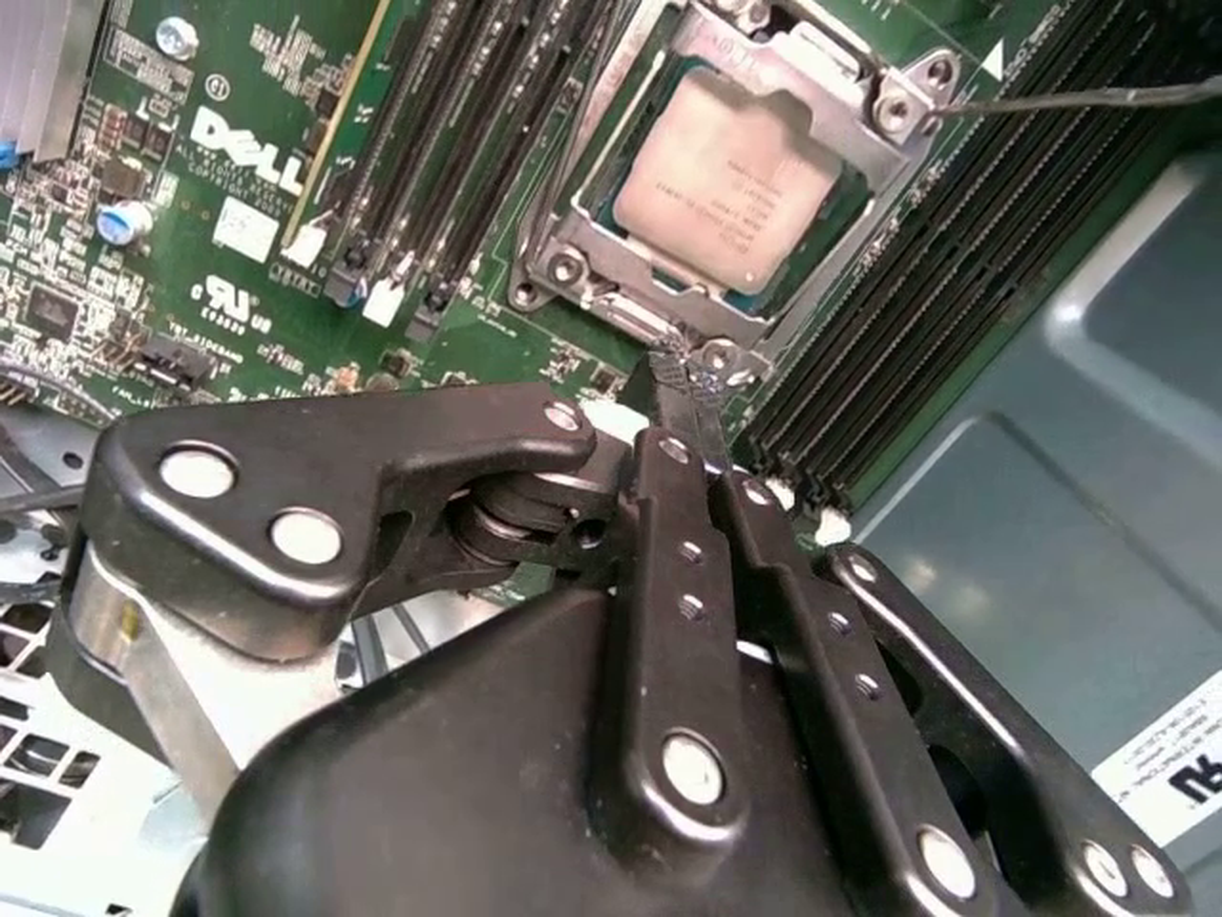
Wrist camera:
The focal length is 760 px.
(1) Once the picture is given a quarter turn to the left, is the cpu positioned higher or lower than the thin metal lever?
Solution: lower
(2) To shift a digital zoom from framing the cpu to framing the thin metal lever, which horizontal direction must the view pan in the image, right or left?
Solution: right
